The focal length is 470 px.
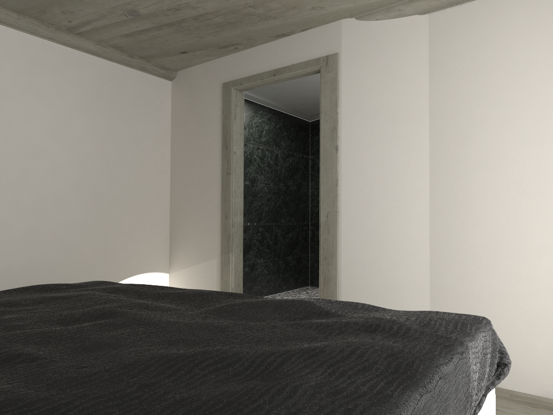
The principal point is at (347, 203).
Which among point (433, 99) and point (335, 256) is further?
point (335, 256)

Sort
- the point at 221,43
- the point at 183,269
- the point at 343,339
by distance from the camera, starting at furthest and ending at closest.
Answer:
1. the point at 183,269
2. the point at 221,43
3. the point at 343,339

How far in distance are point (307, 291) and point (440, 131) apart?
14.9ft

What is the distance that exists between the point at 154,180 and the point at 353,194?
8.29 ft

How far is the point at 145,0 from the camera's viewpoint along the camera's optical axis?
11.8 ft

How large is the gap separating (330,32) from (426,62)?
3.03ft

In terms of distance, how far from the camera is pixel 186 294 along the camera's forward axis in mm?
2187

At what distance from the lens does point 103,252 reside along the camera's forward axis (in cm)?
458

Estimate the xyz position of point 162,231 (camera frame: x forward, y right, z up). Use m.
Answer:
(5.22, -2.05, -0.30)

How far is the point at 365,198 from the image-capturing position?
3.77m

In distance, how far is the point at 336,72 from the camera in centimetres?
391

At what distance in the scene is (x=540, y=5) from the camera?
10.1ft

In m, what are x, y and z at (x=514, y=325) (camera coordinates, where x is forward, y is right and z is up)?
(3.13, 1.11, -0.81)

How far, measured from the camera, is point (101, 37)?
4304mm

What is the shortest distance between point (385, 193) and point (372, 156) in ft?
1.03

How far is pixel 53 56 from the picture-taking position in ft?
13.7

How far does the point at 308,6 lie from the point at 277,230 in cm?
408

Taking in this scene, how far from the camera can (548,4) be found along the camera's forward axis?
306 cm

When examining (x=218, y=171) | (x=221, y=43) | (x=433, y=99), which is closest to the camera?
(x=433, y=99)

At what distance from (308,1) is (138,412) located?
3338 millimetres

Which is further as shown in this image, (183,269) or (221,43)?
(183,269)

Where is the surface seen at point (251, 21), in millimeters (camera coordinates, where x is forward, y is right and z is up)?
(3965, -799, 1529)

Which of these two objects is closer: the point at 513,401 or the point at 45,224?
the point at 513,401
